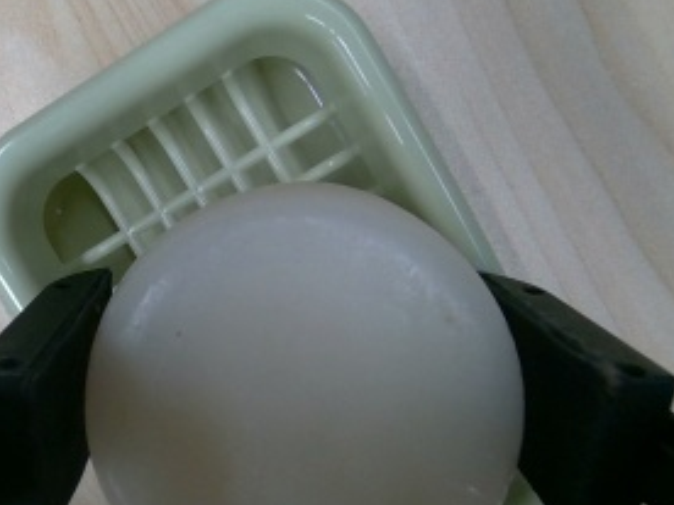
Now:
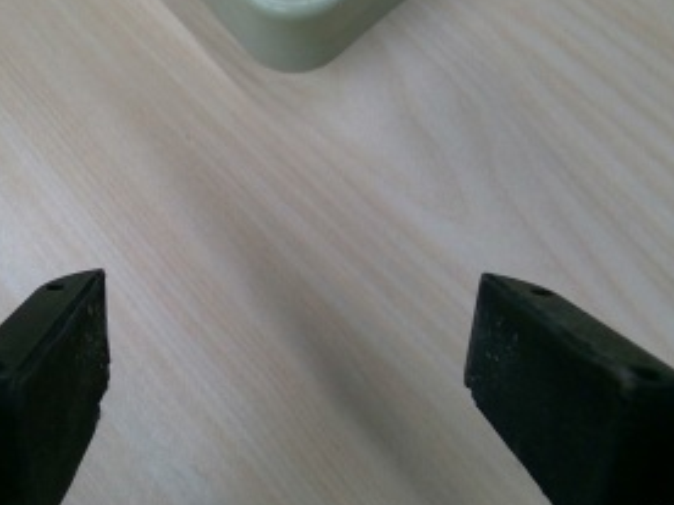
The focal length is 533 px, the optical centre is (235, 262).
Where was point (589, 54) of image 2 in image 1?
out of view
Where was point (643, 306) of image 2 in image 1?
out of view
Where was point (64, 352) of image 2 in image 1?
on the gripper
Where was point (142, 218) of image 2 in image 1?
out of view
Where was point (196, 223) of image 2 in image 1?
out of view
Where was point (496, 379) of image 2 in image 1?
on the gripper
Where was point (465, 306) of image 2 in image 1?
out of view
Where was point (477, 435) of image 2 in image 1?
out of view
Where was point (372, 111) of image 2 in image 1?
out of view
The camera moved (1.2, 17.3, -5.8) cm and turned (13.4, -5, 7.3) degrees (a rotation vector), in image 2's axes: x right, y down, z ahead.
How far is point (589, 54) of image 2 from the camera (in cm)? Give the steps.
In image 1: out of view, so can't triangulate
Depth ~ 16.8 cm
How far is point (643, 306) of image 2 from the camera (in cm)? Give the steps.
In image 1: out of view, so can't triangulate
Depth ~ 16.1 cm
